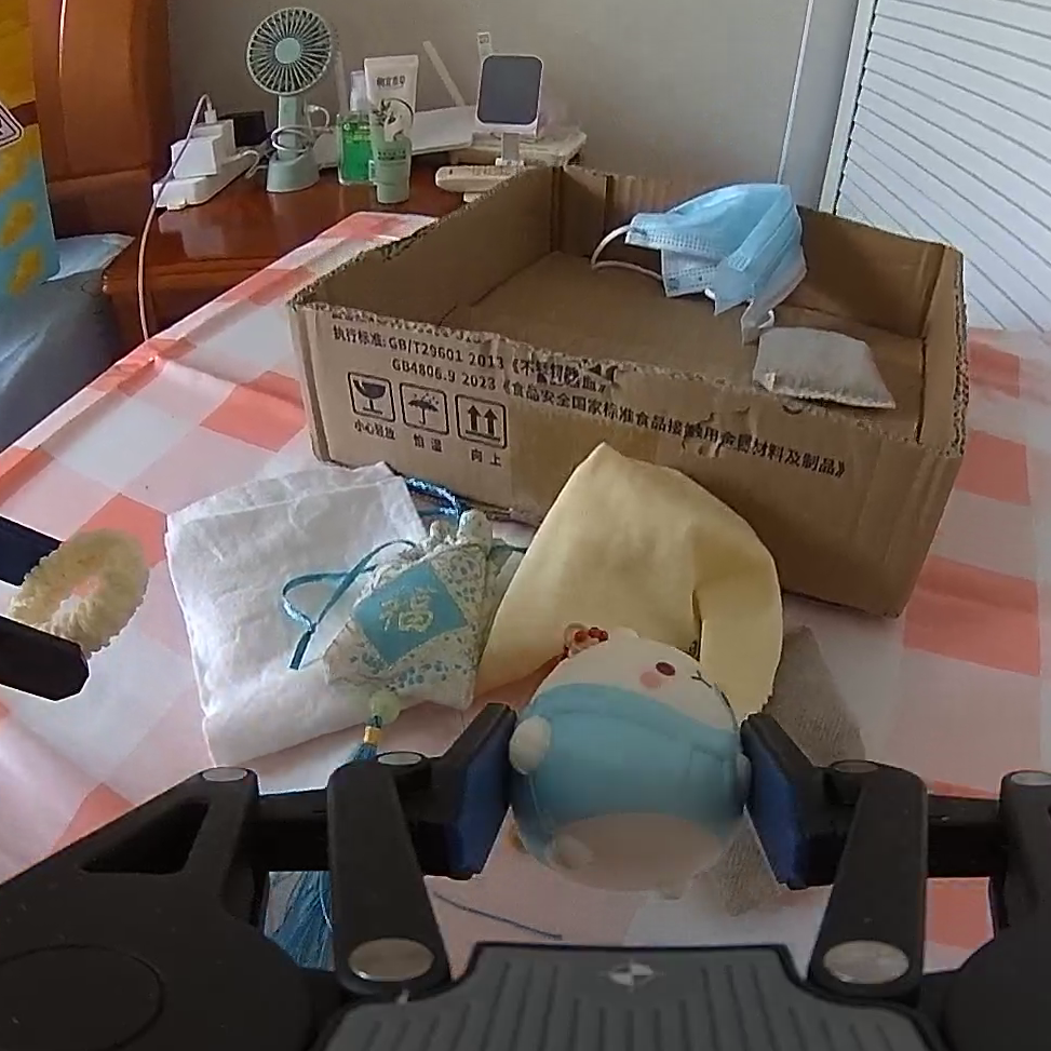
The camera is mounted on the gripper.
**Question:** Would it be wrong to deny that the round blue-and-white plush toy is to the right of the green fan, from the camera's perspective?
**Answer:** Yes

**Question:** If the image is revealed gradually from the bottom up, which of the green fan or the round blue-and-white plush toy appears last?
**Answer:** The green fan

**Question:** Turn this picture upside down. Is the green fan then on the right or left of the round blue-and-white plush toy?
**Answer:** Right

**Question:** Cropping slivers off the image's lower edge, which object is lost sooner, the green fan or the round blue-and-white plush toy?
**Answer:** The round blue-and-white plush toy

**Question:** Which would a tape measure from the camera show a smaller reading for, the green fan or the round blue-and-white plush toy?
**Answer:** The round blue-and-white plush toy

